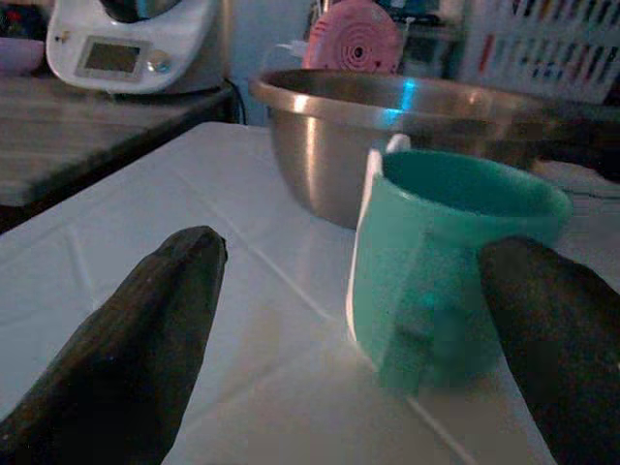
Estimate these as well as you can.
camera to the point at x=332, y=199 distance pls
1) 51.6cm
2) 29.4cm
2
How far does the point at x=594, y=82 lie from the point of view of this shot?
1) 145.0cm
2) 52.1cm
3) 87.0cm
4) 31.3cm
2
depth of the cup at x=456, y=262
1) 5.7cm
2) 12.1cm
2
